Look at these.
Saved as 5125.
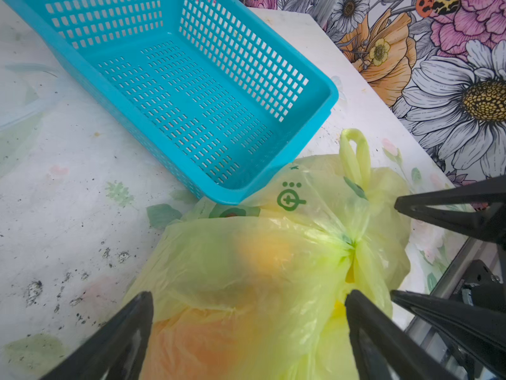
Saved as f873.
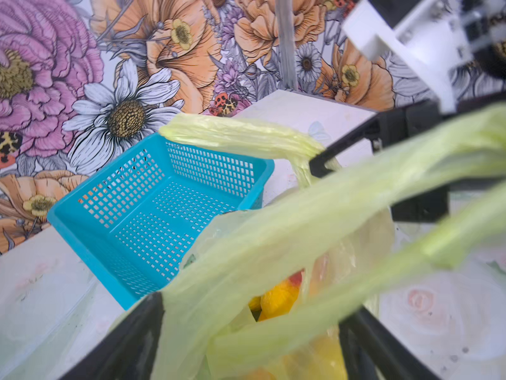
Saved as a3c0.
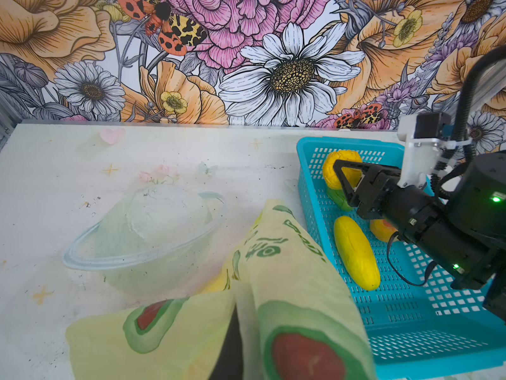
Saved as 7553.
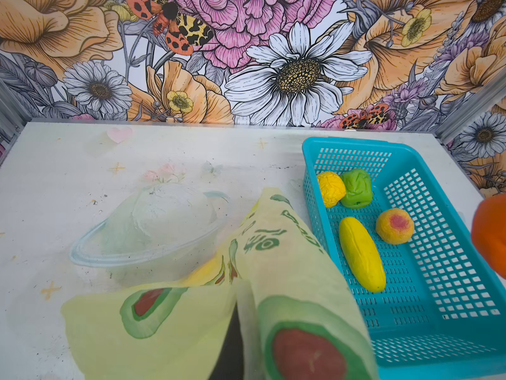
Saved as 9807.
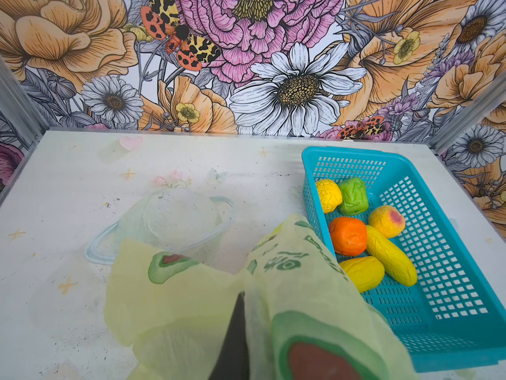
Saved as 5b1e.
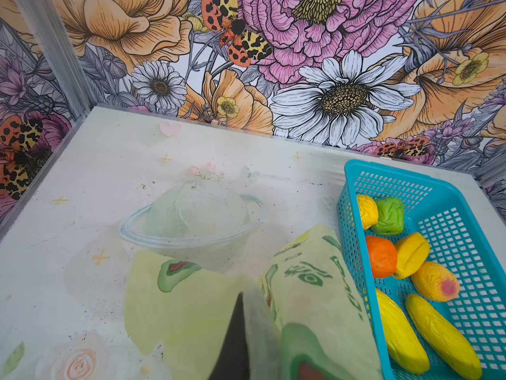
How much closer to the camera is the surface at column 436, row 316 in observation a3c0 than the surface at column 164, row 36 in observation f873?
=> 14.4 centimeters
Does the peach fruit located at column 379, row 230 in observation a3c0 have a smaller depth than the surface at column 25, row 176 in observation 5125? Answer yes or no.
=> No
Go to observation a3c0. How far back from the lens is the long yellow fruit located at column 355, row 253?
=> 38.0 centimeters
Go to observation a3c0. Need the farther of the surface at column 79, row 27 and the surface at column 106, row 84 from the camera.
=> The surface at column 106, row 84
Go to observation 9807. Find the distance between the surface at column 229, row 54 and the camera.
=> 45.1 centimeters
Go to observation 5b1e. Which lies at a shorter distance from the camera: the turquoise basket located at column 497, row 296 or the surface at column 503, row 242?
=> The turquoise basket located at column 497, row 296
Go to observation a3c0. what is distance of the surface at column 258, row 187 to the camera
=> 47.5 centimeters
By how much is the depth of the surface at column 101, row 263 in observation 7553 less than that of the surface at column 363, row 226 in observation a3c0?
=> 12.2 centimeters
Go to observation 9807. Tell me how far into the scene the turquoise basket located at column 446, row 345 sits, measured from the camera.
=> 31.3 centimeters
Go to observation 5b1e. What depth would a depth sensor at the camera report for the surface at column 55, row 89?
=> 45.7 centimeters
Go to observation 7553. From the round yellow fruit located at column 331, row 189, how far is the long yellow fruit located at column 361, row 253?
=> 11.9 centimeters
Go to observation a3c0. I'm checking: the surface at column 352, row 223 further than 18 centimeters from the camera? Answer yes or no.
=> Yes
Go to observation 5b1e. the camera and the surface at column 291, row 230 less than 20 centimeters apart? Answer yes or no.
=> No
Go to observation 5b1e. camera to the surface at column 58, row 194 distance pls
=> 38.9 centimeters
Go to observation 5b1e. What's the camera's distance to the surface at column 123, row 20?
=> 40.5 centimeters
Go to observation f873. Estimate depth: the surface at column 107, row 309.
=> 34.6 centimeters
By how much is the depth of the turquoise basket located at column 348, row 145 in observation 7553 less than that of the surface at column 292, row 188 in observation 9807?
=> 8.2 centimeters
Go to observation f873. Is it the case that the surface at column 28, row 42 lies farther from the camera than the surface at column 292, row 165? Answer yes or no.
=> Yes
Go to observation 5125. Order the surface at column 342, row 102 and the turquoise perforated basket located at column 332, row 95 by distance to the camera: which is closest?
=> The turquoise perforated basket located at column 332, row 95
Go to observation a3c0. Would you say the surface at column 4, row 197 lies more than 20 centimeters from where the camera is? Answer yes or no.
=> Yes
